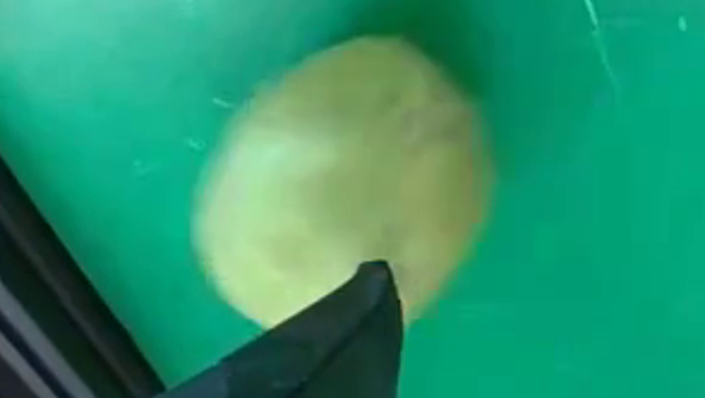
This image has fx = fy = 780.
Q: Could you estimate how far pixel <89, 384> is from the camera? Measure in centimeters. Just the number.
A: 23.5
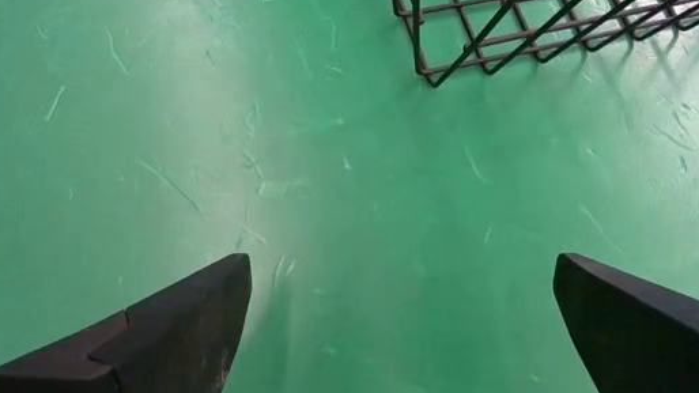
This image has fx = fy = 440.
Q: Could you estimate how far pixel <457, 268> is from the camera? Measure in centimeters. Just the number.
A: 16.2
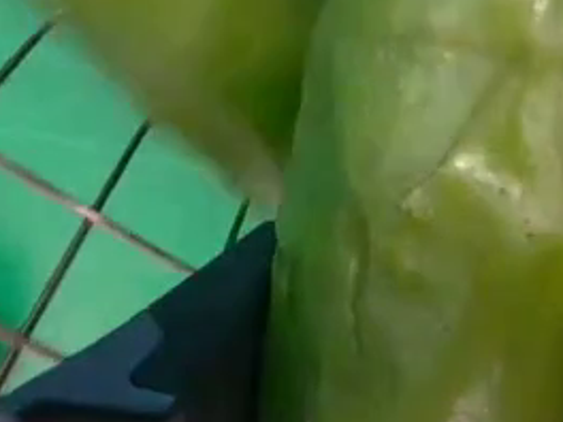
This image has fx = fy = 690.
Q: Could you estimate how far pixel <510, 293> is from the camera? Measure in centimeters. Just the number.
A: 6.6
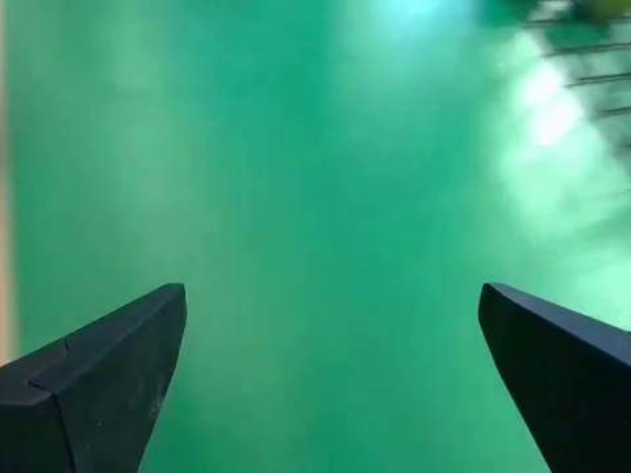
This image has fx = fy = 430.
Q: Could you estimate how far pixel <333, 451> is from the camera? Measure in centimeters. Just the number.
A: 15.7
